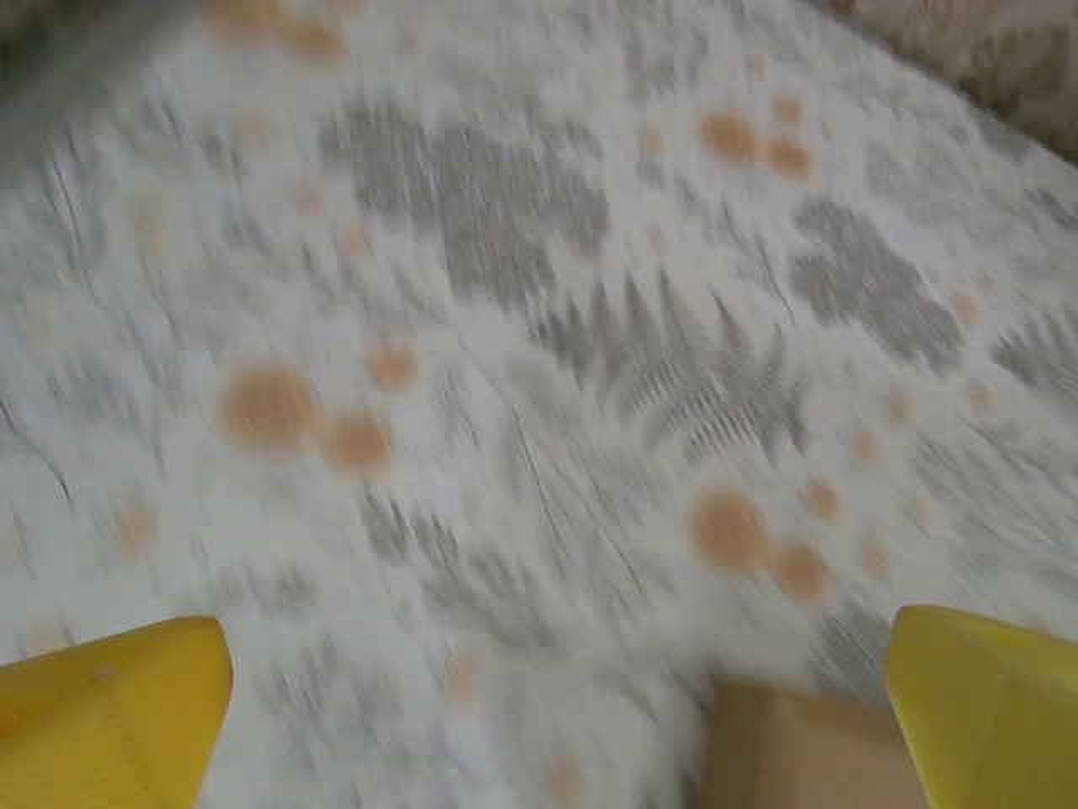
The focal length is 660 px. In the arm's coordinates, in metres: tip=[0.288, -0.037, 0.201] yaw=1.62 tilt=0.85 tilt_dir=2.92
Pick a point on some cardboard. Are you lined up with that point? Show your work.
Cardboard: pixel (787, 749)
Going straight down, the gripper lands at: (424, 651)
Error right in the image ≈ 0.128 m
Error up in the image ≈ -0.036 m
Image right, in the arm's axes = (cos(yaw), sin(yaw)) = (cos(1.62), sin(1.62)) = (-0.049, 0.999)
Image up, in the arm's axes = (-sin(yaw), cos(yaw)) = (-0.999, -0.049)
Move = error right · image right + error up · image up = 0.128 · (-0.049, 0.999) + (-0.036) · (-0.999, -0.049) = (0.030, 0.130) m
New position = tip + move = (0.288, -0.037) + (0.030, 0.130) = (0.318, 0.093) m
Distance to move = √(0.030² + 0.130²) = 0.133 m
Lined up (within 0.02 m)? 0.133 ≥ 0.02, so no
